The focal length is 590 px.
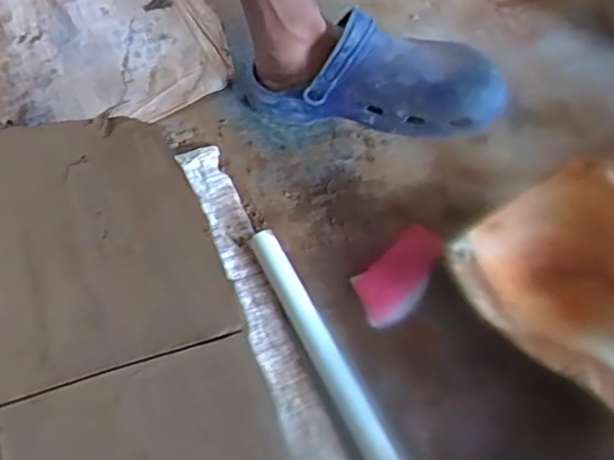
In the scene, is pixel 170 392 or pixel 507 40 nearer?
pixel 170 392

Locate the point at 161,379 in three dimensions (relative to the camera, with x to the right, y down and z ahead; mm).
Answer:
(-92, 94, 367)

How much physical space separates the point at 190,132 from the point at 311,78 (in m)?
0.153

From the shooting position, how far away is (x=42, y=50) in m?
0.675

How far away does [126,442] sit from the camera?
35.2 cm

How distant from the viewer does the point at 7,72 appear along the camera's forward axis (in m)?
0.660

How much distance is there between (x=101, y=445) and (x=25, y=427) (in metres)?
0.047

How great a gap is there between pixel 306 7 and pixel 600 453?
1.520 feet

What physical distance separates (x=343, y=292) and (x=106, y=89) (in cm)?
35.9

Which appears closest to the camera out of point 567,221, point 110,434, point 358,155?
point 110,434

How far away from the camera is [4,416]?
0.345 metres

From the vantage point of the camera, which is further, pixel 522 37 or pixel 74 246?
pixel 522 37

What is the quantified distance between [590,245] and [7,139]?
51.7 centimetres

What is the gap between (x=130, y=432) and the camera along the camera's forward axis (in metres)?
0.354

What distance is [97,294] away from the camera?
0.386 m

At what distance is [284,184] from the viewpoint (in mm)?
641

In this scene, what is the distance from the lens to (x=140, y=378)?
0.366m

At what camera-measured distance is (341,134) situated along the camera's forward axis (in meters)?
0.675

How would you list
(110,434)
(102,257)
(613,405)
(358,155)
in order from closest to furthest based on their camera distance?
1. (110,434)
2. (102,257)
3. (613,405)
4. (358,155)

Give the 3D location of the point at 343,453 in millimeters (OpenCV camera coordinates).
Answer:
(30, 195, 525)

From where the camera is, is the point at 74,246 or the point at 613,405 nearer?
the point at 74,246

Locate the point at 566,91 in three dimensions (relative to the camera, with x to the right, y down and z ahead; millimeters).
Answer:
(311, -169, 743)

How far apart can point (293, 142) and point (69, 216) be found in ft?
1.011
